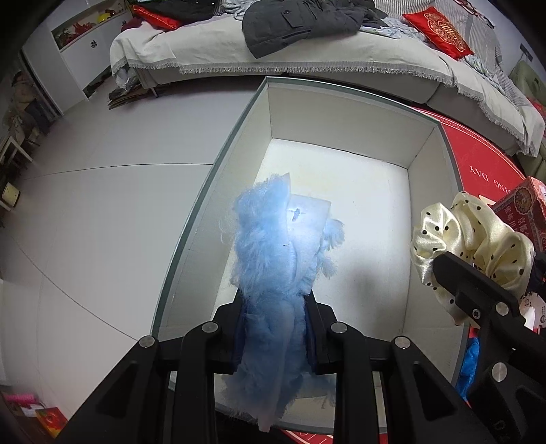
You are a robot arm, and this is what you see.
[request] If you stretched a string from the surface at x=377, y=334 straight to the surface at x=275, y=108, how long would it be?
[reply] Approximately 27 centimetres.
[request] If you stretched a string from the surface at x=165, y=116 straight to the surface at x=258, y=327, how long would it be?
[reply] Approximately 127 centimetres.
[request] If you stretched a string from the surface at x=181, y=277 straight to the surface at x=344, y=107, how long would it be?
[reply] Approximately 23 centimetres.
